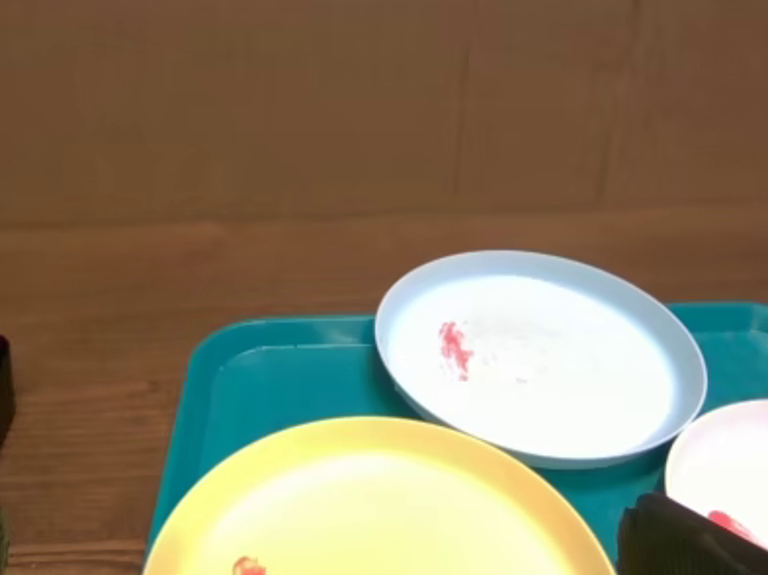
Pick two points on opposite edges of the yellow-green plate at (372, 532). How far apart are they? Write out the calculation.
True size ≈ 18.4 cm
Opposite edges: (161, 531), (589, 531)
Size in pixels = 589 - 161 = 428 px
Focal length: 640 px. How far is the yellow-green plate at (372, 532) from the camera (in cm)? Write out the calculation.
Depth = focal length * true size / size in pixels = 640 * 18.4 / 428 = 27.5 cm
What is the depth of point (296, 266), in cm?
53.1
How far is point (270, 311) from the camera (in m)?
0.47
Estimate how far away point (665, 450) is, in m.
0.33
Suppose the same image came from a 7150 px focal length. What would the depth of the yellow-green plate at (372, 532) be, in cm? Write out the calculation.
Depth = focal length * true size / size in pixels = 7150 * 18.4 / 428 = 307.4 cm
